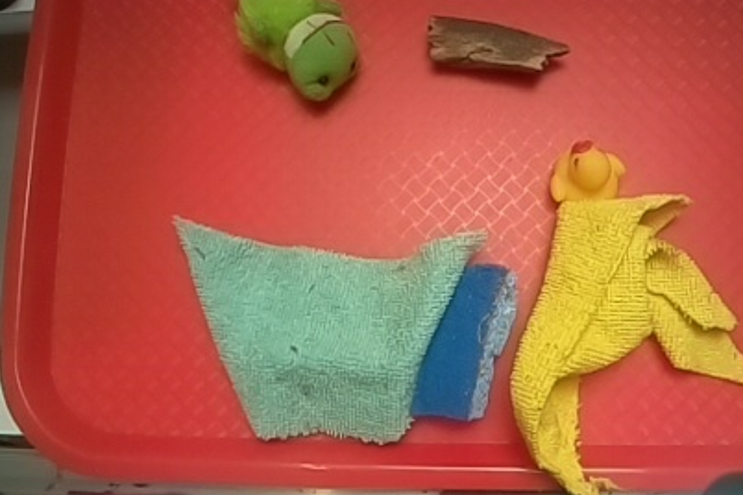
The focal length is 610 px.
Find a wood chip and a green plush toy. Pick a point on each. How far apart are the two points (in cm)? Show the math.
Wood chip: pixel (494, 45), depth ≈ 28.3 cm
Green plush toy: pixel (298, 24), depth ≈ 27.1 cm
Offset in the image plane ≈ 8.9 cm
Depth offset = 28.3 − 27.1 = 1.2 cm
Straight-line distance = √(offset in the image plane² + depth offset²) = √(8.9² + 1.2²) = 9.0 cm
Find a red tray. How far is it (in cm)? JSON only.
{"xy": [710, 76], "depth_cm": 29.5}
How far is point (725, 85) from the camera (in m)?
0.294
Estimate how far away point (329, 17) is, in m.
0.272
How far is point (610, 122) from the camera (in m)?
0.294
